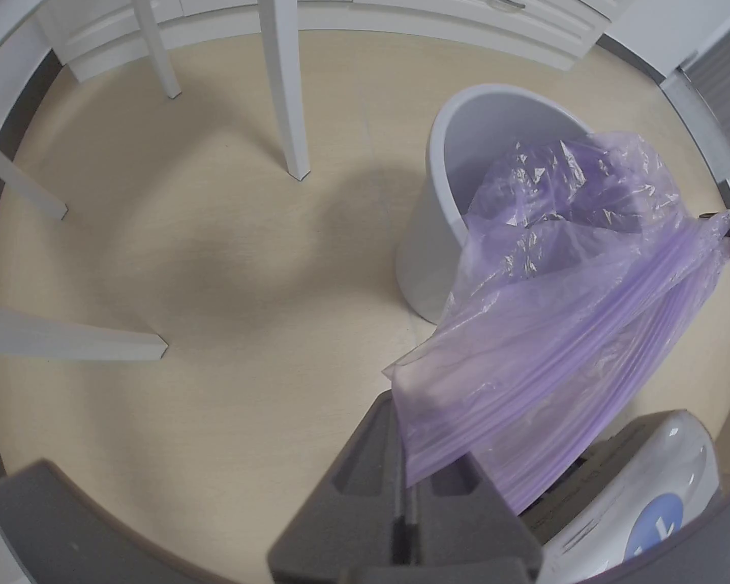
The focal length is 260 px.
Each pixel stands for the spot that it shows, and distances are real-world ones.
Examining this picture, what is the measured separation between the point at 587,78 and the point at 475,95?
1.13 meters

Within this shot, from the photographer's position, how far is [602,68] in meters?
0.66

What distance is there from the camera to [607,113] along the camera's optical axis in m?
0.56

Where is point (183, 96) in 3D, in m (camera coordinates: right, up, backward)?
(-0.392, 0.380, -0.400)

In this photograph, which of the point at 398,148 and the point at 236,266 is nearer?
the point at 236,266

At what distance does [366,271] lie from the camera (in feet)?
1.22

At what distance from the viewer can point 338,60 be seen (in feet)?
1.48

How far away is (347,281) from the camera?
0.37m

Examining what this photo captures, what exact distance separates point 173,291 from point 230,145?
0.836 ft

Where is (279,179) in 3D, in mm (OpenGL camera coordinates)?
(-138, 173, -385)

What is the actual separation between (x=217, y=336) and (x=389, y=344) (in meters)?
0.23

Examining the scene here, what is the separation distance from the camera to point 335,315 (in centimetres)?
35.8

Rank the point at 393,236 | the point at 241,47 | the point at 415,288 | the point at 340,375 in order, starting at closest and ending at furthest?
1. the point at 415,288
2. the point at 340,375
3. the point at 393,236
4. the point at 241,47

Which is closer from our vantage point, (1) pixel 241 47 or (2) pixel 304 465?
(2) pixel 304 465

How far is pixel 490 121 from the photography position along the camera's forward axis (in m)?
0.20

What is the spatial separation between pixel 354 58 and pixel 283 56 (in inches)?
16.35

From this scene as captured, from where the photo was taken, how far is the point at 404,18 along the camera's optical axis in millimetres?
448

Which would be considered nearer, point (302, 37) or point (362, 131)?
point (362, 131)

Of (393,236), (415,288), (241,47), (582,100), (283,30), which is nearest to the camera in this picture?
(283,30)

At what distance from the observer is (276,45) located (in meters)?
0.17

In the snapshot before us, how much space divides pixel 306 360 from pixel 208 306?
15.3 cm

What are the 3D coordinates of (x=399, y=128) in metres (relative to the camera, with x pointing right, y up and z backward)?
(0.057, 0.300, -0.427)

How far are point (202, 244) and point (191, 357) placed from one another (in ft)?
0.52
